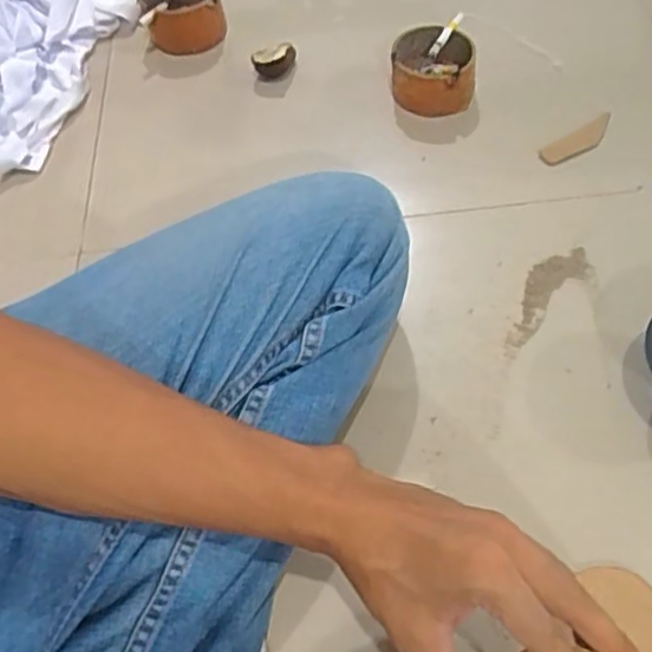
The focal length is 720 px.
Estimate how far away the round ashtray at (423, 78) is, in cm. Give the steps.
Opposite edges: (433, 25), (433, 117)
Physical size: about 9.4 cm
Size in pixels = 117 - 25 = 92 px
Depth = focal length * physical size / size in pixels = 720 * 9.4 / 92 = 73.6 cm
